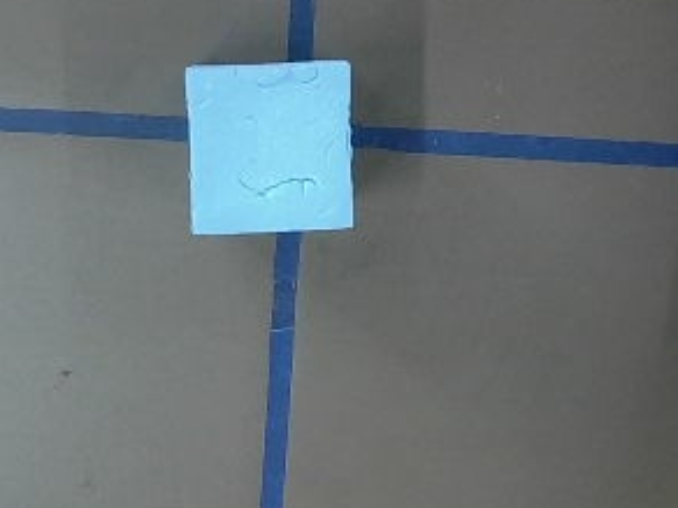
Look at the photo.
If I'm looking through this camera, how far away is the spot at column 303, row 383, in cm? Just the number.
46.9
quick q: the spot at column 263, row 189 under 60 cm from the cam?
Yes.
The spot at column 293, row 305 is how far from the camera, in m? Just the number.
0.462
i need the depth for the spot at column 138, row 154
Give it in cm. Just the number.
44.5
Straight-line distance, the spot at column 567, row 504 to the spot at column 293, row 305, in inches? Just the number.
6.0
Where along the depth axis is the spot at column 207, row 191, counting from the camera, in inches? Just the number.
15.3
